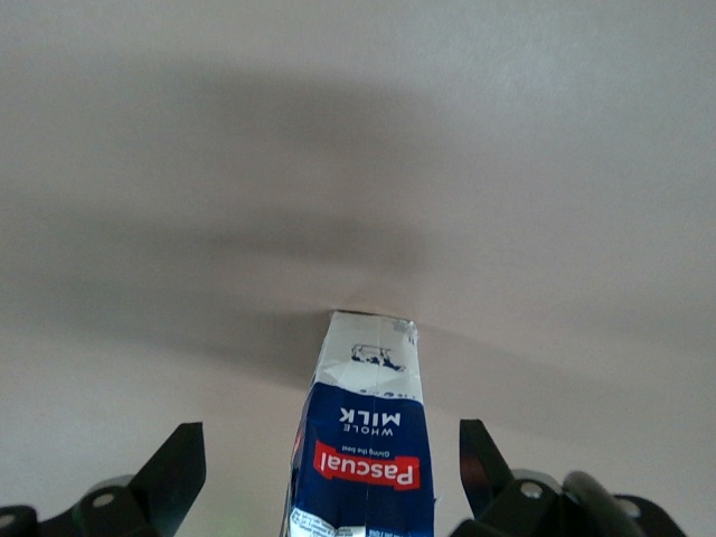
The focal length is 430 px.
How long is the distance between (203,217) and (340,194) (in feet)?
0.38

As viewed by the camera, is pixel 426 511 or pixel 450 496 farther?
pixel 450 496

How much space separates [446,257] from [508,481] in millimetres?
244

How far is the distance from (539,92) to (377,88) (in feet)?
0.36

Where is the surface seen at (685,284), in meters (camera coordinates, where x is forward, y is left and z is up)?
(0.335, -0.254, -0.011)

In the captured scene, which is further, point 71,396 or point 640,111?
point 71,396

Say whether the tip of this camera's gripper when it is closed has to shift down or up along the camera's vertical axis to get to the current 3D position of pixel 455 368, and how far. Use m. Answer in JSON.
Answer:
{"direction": "down", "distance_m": 0.028}

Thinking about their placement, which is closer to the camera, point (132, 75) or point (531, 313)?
point (132, 75)

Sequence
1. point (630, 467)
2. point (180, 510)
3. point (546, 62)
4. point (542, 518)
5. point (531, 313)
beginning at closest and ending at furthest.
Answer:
point (542, 518)
point (180, 510)
point (546, 62)
point (531, 313)
point (630, 467)

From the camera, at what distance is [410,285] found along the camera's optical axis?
0.36 m

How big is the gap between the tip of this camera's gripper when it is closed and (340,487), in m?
0.07

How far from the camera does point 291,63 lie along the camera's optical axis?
29.9 centimetres

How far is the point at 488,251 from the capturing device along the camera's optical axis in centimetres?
34.0

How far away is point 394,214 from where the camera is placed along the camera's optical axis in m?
0.34

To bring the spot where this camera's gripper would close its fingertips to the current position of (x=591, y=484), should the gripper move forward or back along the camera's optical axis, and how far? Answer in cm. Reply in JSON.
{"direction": "back", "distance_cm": 4.4}

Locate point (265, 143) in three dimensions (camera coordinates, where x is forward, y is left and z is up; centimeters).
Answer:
(32.3, 7.1, 9.5)

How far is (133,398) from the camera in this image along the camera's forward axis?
44.1 centimetres

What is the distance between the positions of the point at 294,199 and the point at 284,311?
0.335 ft

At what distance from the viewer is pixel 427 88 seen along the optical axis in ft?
0.97

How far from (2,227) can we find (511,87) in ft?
1.42

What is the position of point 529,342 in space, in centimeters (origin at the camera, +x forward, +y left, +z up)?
(37.0, -14.5, -6.2)

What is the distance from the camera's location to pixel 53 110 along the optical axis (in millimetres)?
328

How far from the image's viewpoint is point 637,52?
10.85 inches

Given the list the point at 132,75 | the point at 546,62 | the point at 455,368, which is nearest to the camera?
the point at 546,62

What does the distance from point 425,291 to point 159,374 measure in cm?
27.4

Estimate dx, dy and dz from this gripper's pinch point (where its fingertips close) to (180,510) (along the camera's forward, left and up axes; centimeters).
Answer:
(-3.4, 4.4, -1.3)

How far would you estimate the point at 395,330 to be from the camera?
349 mm
